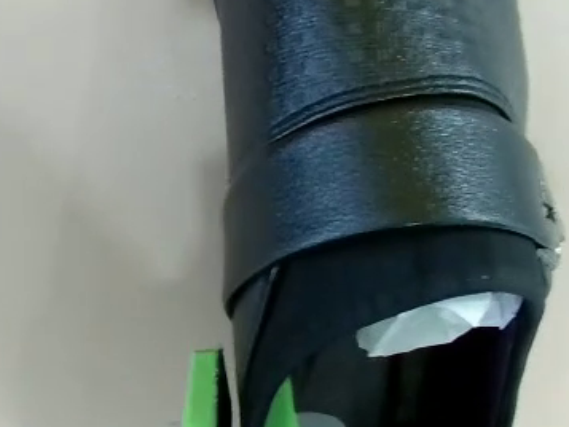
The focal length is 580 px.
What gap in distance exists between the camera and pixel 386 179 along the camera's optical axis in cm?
9.7

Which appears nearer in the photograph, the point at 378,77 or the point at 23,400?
the point at 378,77

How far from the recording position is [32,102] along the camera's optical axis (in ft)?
0.558

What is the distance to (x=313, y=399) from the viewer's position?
0.465 ft

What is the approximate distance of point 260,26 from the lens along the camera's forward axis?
116mm

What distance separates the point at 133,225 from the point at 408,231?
114 mm

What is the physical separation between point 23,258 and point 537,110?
0.186 meters

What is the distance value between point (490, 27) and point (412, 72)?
0.026m

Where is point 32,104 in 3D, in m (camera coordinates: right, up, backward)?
(-0.080, 0.035, -0.170)

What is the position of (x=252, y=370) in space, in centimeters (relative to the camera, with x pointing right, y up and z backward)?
(-0.6, -2.9, -10.5)

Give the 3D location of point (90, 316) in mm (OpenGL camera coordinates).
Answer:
(-68, -36, -194)

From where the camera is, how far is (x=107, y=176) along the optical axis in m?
0.180

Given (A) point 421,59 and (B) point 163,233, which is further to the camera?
(B) point 163,233

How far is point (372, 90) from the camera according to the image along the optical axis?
103mm

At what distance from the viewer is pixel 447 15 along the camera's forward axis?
108 mm

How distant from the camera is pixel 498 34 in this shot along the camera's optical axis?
0.115m

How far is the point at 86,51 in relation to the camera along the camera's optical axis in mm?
167

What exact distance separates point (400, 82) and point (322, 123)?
1.6cm

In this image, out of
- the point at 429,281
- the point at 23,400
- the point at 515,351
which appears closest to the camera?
the point at 429,281

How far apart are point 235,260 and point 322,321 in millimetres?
23

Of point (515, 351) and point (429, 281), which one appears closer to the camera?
point (429, 281)

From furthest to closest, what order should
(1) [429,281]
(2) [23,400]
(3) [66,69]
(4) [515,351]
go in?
(2) [23,400]
(3) [66,69]
(4) [515,351]
(1) [429,281]
